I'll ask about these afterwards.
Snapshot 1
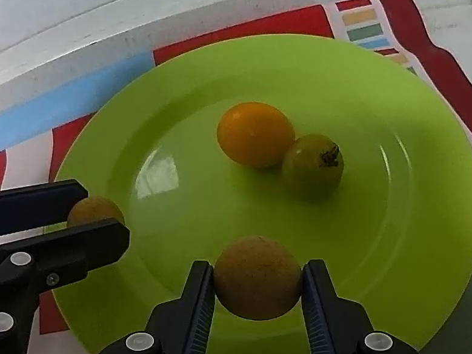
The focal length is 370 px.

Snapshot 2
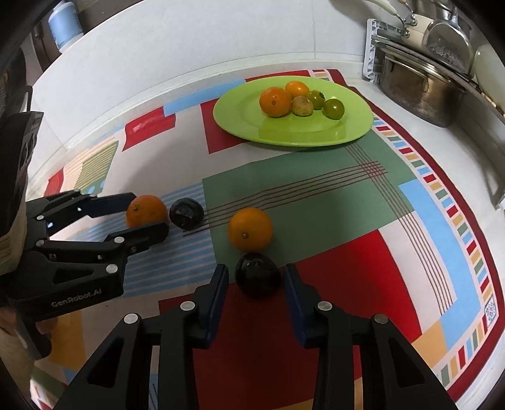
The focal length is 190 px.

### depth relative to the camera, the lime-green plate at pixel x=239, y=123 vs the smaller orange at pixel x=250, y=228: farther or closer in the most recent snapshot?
farther

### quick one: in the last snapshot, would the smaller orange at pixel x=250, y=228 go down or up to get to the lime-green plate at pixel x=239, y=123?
up

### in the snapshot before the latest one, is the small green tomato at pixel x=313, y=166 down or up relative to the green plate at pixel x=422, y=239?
up

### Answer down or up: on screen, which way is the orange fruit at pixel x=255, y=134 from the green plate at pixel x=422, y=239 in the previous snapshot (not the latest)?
up

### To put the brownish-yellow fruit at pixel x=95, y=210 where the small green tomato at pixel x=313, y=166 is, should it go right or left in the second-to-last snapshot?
right

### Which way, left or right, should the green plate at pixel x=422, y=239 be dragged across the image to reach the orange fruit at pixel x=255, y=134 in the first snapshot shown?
left

